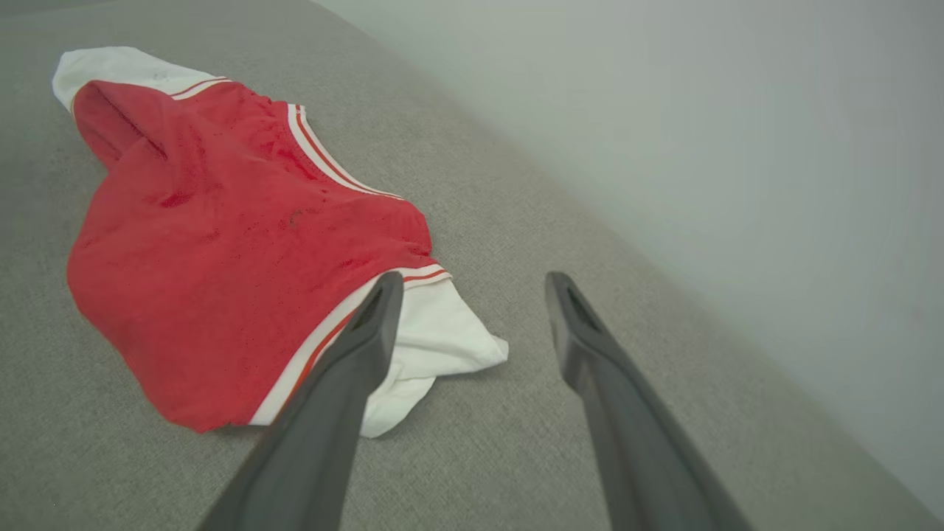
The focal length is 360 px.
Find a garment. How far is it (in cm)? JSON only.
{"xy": [221, 251], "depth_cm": 20.0}
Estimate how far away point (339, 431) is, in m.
0.068
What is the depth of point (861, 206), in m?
0.352
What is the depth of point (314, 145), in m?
0.318
